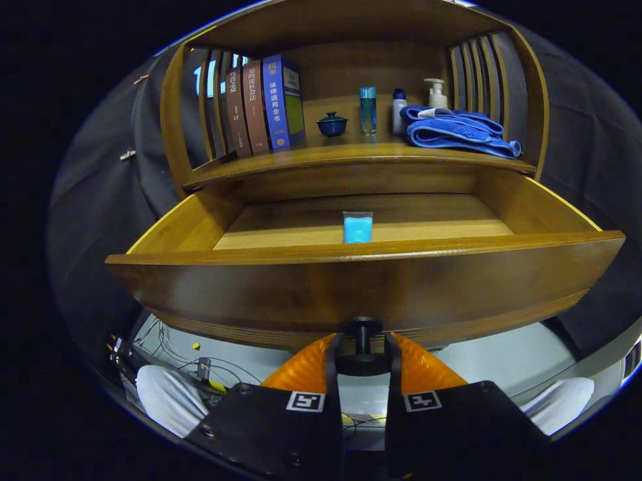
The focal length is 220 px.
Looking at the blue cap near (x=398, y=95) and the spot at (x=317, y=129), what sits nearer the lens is the blue cap near (x=398, y=95).
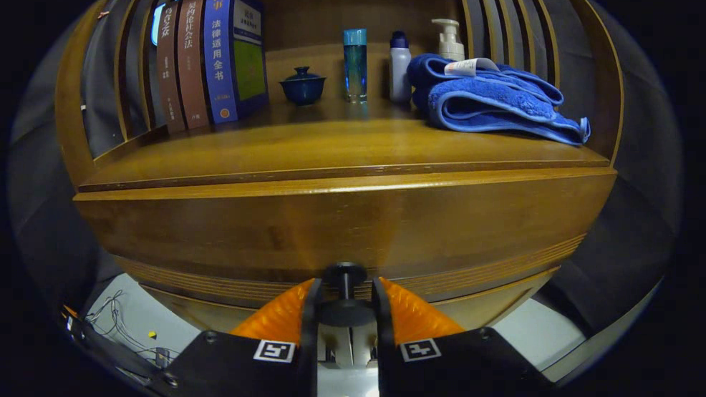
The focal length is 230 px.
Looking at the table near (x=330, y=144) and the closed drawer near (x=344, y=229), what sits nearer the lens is the closed drawer.
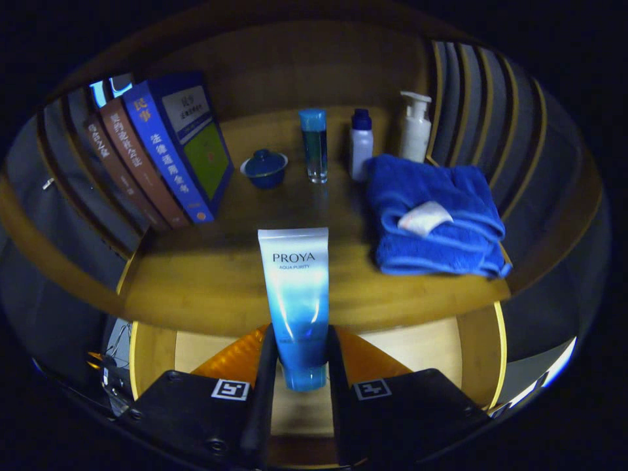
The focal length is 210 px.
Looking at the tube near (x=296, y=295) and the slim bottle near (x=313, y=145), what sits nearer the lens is the tube.
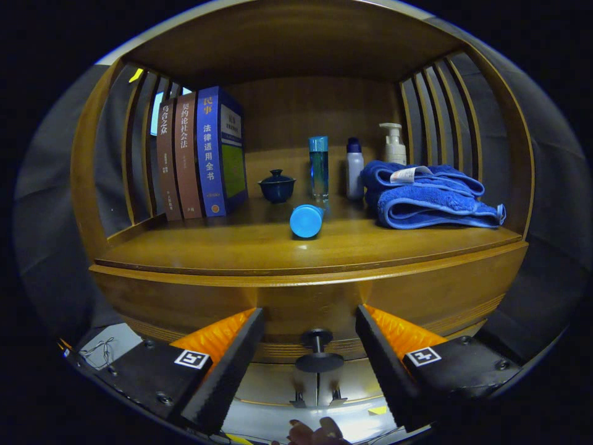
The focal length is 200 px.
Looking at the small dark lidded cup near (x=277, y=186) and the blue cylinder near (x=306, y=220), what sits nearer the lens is the blue cylinder.
